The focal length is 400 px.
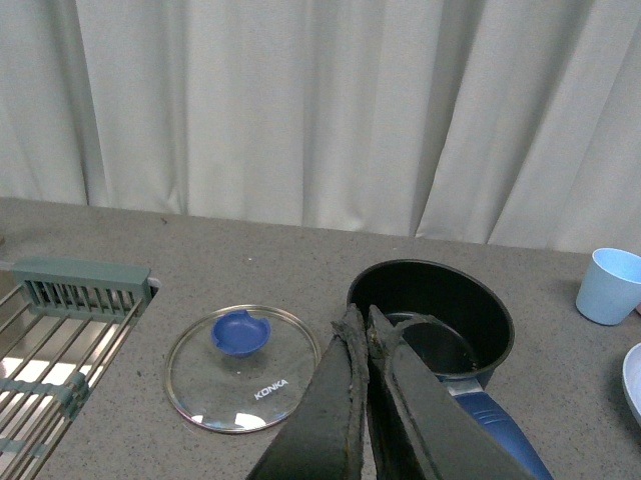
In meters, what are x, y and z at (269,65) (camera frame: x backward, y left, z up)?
(-0.556, 0.070, 0.253)

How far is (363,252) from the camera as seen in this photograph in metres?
0.65

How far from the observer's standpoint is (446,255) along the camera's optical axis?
659mm

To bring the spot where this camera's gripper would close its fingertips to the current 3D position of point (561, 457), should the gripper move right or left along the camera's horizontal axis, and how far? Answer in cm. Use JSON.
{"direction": "right", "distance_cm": 22.0}

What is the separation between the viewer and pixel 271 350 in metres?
0.47

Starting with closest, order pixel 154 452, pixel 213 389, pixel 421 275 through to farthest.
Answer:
1. pixel 154 452
2. pixel 213 389
3. pixel 421 275

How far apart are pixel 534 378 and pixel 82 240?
0.67 m

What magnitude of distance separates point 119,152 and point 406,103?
18.15 inches

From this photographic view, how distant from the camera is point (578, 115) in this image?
547mm

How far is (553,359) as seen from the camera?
1.586 feet

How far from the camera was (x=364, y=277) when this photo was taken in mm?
458

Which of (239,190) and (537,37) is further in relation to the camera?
(239,190)

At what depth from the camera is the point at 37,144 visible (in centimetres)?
66.1

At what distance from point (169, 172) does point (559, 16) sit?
0.62 m

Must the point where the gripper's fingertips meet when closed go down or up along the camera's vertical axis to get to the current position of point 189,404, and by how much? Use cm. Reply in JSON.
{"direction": "down", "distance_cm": 14.2}

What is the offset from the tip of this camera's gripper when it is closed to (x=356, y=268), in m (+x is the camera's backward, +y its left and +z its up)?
(-0.511, -0.045, -0.016)

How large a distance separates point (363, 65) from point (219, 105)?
22.0 cm

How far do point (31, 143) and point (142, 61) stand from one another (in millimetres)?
261

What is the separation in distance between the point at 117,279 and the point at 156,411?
0.777 feet

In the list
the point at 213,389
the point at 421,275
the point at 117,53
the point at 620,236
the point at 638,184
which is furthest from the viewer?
the point at 620,236

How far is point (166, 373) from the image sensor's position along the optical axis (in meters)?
0.43

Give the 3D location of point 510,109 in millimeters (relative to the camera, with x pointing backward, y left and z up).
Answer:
(-578, -277, 199)

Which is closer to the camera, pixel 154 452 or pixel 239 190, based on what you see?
pixel 154 452

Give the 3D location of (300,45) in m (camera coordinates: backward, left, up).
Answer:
(-0.544, 0.026, 0.275)

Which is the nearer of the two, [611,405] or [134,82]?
[611,405]

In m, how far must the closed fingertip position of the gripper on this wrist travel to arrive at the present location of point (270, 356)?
0.38

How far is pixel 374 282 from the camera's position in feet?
1.56
